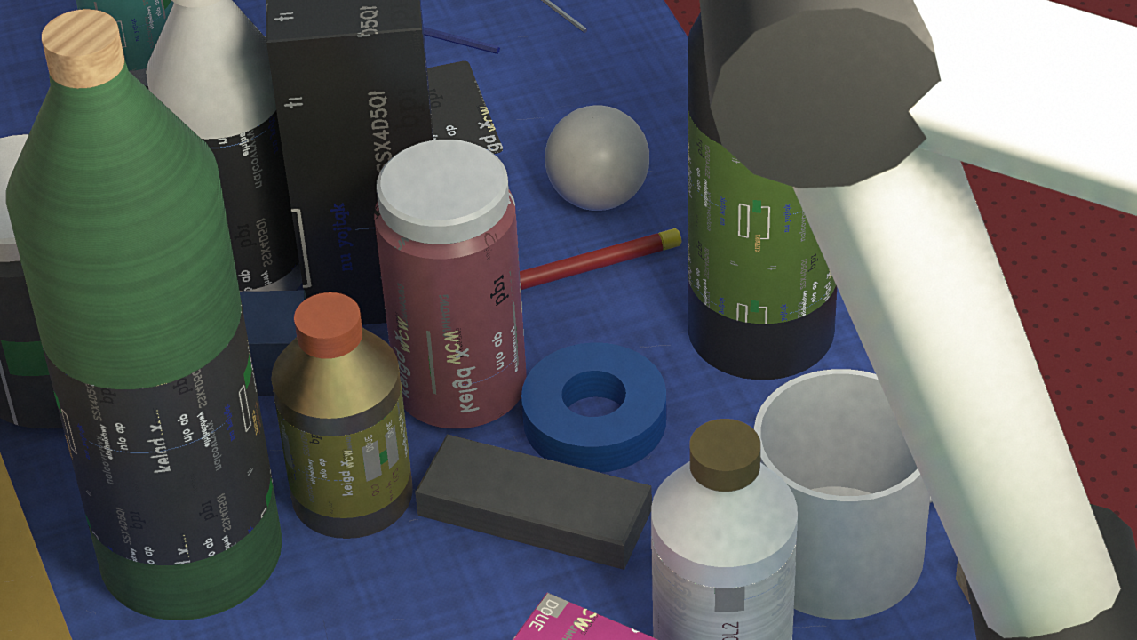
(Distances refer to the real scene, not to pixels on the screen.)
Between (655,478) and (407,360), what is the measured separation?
0.134 metres

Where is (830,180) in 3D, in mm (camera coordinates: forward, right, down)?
(762, 80, -42)

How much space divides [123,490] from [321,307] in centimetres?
12.2

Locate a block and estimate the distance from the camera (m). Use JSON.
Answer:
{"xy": [535, 501], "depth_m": 1.185}

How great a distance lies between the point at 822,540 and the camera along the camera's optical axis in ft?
3.665

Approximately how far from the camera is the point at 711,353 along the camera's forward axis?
1.268 meters

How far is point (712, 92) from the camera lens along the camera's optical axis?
73.9 cm

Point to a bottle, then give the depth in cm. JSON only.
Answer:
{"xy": [724, 542], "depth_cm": 105.2}

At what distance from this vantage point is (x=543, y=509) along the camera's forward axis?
1181 millimetres

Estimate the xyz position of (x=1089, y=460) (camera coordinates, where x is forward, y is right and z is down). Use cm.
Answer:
(219.7, 45.9, 12.4)

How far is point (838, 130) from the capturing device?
2.455 feet

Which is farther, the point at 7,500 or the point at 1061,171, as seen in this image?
the point at 7,500

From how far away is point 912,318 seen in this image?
0.820m

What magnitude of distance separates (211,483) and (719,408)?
27.5 centimetres

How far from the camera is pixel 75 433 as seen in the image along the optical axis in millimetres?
1097

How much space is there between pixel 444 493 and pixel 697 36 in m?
0.248

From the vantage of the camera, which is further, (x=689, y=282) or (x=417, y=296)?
(x=689, y=282)

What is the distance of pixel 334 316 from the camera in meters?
1.136

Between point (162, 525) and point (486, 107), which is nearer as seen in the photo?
point (162, 525)
